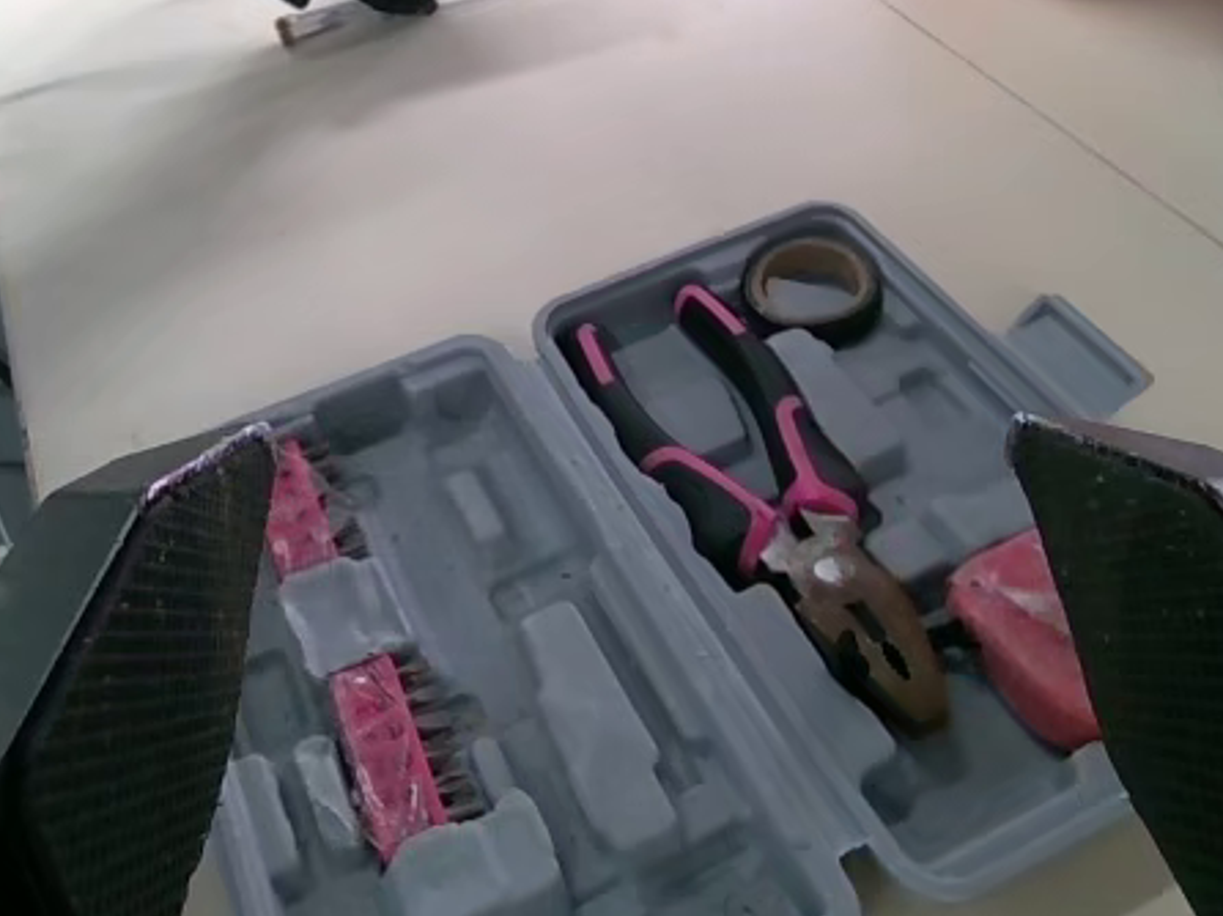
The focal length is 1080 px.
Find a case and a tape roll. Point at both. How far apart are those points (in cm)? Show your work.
Case: at (678, 772), depth ≈ 24.7 cm
Tape roll: at (807, 283), depth ≈ 34.9 cm
Difference in the image plane ≈ 13.3 cm
Depth difference = 34.9 − 24.7 = 10.2 cm
Total distance = √(difference in the image plane² + depth difference²) = √(13.3² + 10.2²) = 16.8 cm
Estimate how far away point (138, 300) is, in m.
0.386
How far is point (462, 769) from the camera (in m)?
0.251
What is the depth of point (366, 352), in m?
0.357
